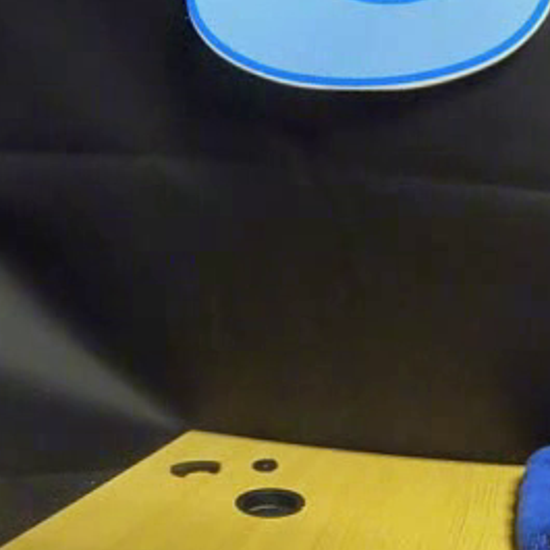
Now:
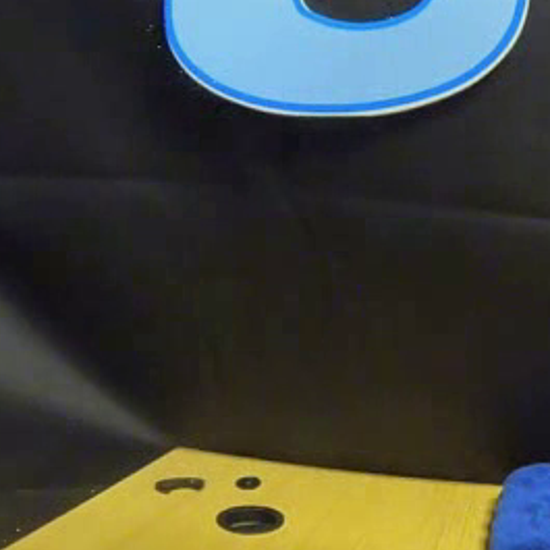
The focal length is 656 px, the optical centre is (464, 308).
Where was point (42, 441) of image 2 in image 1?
[53, 425]
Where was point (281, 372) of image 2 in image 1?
[300, 352]
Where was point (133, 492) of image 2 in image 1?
[148, 476]
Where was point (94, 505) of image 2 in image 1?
[108, 490]
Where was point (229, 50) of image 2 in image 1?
[252, 23]
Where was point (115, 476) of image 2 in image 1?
[129, 460]
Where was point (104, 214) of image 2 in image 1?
[120, 191]
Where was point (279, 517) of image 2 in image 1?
[299, 500]
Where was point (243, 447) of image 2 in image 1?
[261, 429]
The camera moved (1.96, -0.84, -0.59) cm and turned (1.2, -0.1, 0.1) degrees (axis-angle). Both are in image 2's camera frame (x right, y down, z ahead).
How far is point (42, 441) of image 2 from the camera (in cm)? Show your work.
In image 1: (53, 425)
Lens distortion: too large to triangulate
Depth by eye ≈ 55.9 cm
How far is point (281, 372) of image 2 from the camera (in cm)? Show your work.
In image 1: (300, 352)
Lens distortion: too large to triangulate
Depth by eye ≈ 54.3 cm
